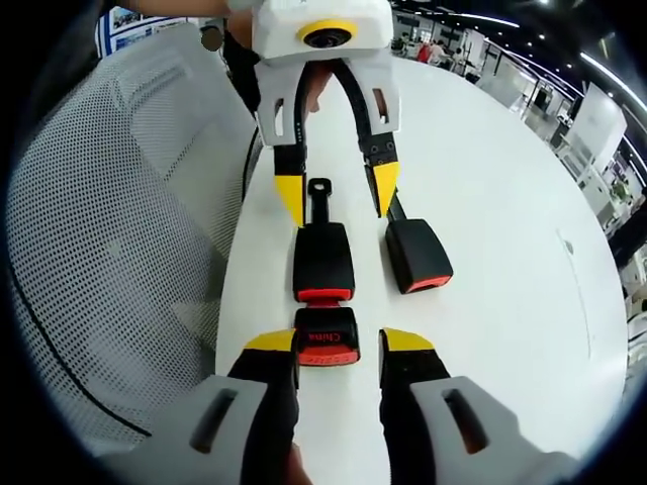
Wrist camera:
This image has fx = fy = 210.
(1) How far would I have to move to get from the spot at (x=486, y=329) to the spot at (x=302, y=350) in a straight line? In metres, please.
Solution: 0.194 metres or so.
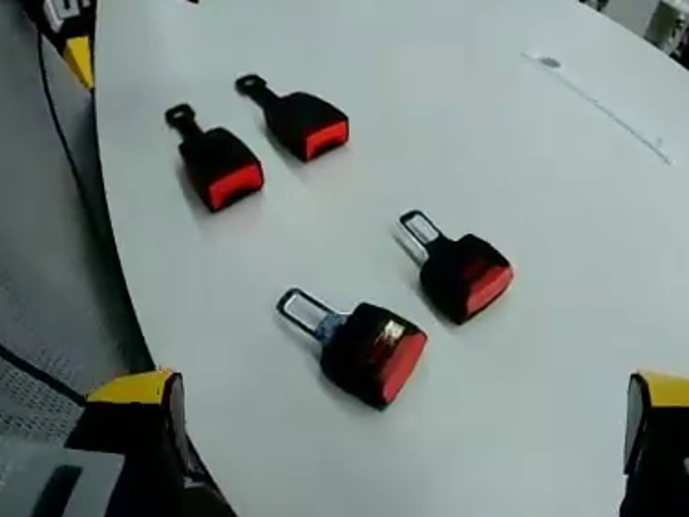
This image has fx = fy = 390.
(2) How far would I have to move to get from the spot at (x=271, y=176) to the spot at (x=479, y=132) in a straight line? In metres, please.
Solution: 0.232 metres or so.
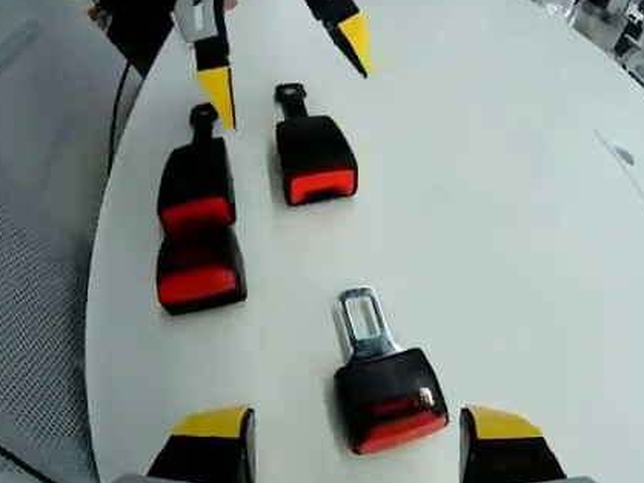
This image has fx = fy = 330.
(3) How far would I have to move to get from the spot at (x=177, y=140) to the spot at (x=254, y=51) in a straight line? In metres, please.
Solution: 0.201 metres or so.
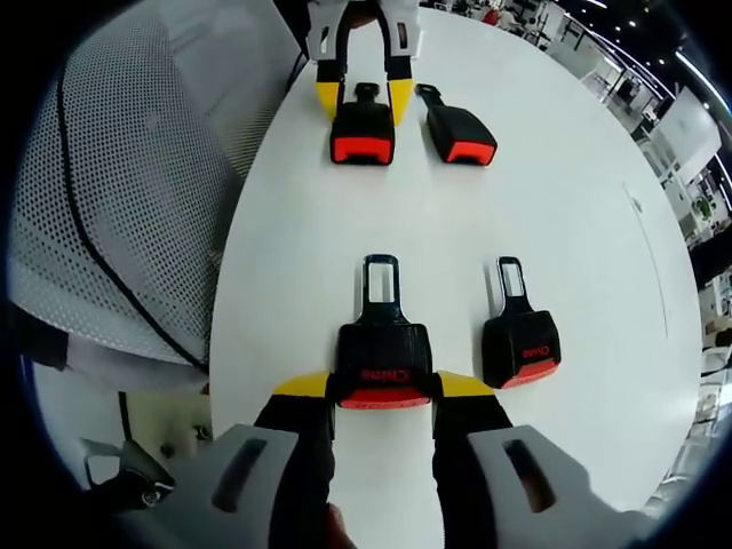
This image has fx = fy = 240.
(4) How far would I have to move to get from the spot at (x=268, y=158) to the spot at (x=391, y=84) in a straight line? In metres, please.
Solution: 0.130 metres or so.
